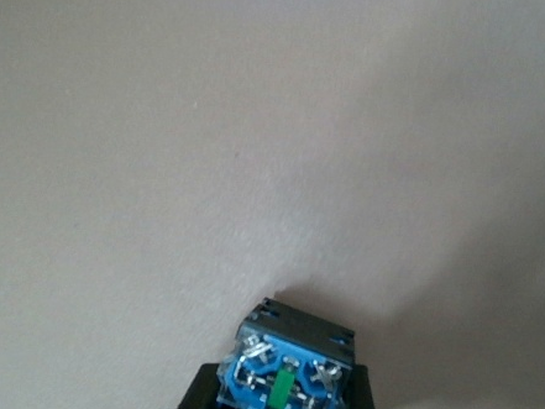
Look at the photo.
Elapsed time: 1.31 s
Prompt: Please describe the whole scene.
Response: Most of the view is a plain, greyish-beige surface with a soft shadow on the right. At the bottom edge, a small part with a black section, a blue section, silver bits and a green piece sits between dark shapes that look like the gripper's fingers.

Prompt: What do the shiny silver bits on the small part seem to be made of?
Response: Metal, by the look of them.

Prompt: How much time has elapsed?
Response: The elapsed time is 1.31 s.

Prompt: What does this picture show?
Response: A small blue and black part with metal pieces and a green piece is at the bottom of the view, against a plain pale surface.

Prompt: Answer this for the image: the spot at <215, 365> closer to the camera than the spot at <87, 100>? True or false?
Response: true

Prompt: What distance is the point at <287, 394> from the camera at? Reply in plain English.
Response: The camera sees the point at <287, 394> at a depth of 0.13 m.

